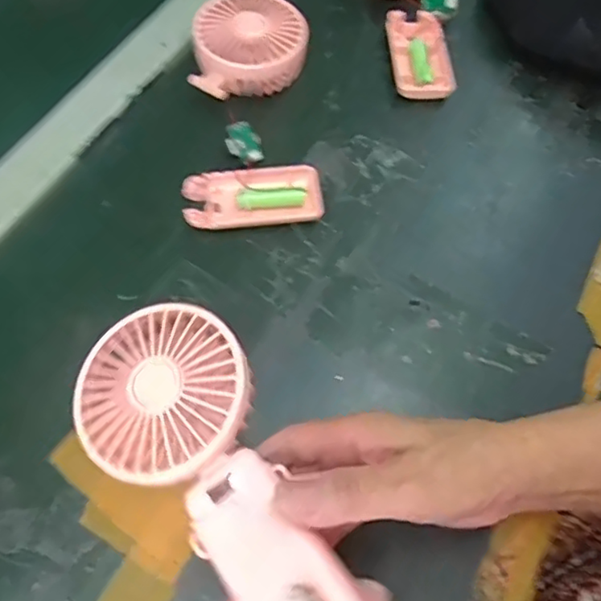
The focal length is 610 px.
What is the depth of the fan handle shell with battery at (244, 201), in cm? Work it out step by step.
Edge pixels: (182, 210), (322, 198)
Physical size ≈ 10.2 cm
Size in pixels = √((322 - 182)² + (210 - 198)²) = 141 px
Depth = focal length · physical size / size in pixels = 610 · 10.2 / 141 = 44.1 cm
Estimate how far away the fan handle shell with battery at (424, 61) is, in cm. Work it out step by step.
Edge pixels: (418, 10), (433, 100)
Physical size ≈ 7.8 cm
Size in pixels = √((433 - 418)² + (100 - 10)²) = 91 px
Depth = focal length · physical size / size in pixels = 610 · 7.8 / 91 = 52.3 cm
